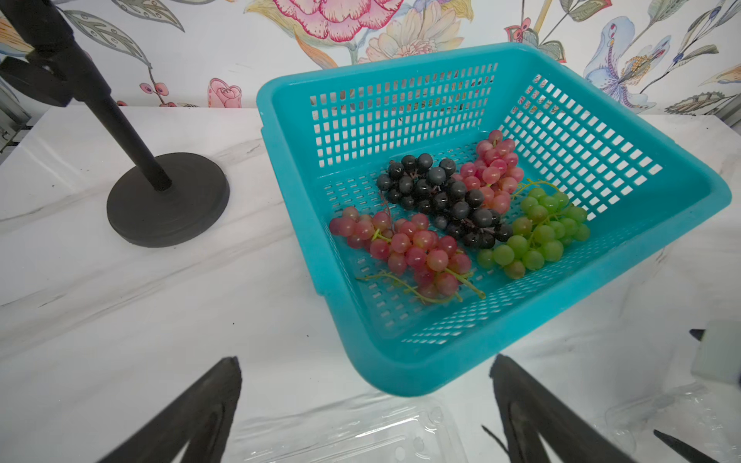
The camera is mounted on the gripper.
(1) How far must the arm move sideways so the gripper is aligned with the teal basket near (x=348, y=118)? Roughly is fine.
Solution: It's 2 cm to the left.
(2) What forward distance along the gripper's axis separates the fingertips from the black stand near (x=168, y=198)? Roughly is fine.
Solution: 18 cm more.
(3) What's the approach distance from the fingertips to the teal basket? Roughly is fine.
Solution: 24 cm along the approach axis.
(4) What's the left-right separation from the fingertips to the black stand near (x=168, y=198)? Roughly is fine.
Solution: 20 cm to the left, roughly.
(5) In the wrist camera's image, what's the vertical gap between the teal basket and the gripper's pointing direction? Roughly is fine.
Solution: You need 6 cm up.
